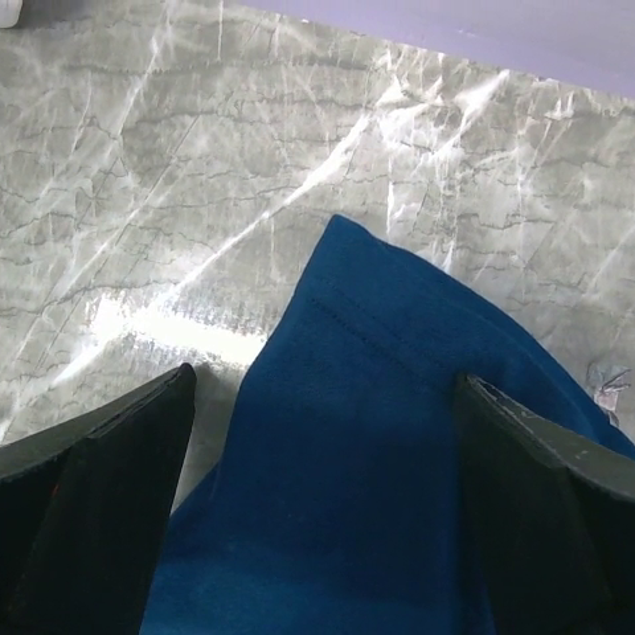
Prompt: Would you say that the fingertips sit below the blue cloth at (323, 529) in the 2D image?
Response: no

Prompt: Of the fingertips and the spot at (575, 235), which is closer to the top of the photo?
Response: the spot at (575, 235)

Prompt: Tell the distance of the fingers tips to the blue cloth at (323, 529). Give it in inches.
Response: 1.7 inches

